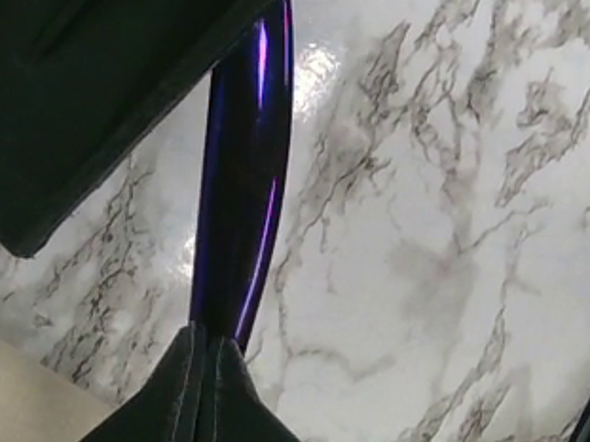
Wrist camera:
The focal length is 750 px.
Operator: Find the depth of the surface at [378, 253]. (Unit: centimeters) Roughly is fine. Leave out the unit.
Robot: 35
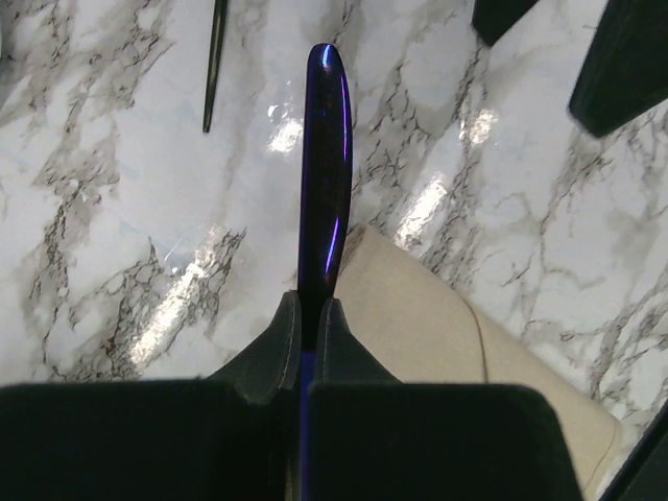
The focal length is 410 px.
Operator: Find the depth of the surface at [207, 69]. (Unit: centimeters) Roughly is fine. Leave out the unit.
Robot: 25
